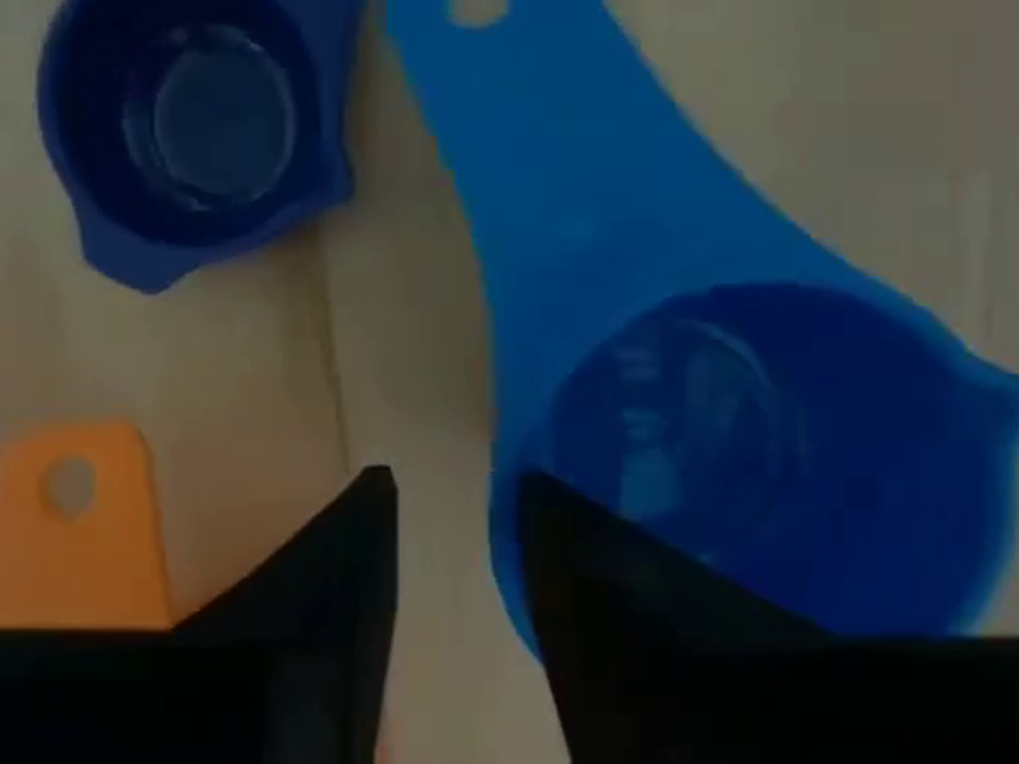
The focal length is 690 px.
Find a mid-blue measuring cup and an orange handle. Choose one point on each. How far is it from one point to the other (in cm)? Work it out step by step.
Mid-blue measuring cup: pixel (194, 88), depth ≈ 13.5 cm
Orange handle: pixel (79, 580), depth ≈ 12.0 cm
Gap across the image ≈ 9.4 cm
Depth gap = 13.5 - 12.0 = 1.5 cm
Straight-line distance = √(gap across the image² + depth gap²) = √(9.4² + 1.5²) = 9.5 cm
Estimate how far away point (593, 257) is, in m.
0.118
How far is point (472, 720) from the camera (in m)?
0.176
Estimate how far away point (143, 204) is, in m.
0.132
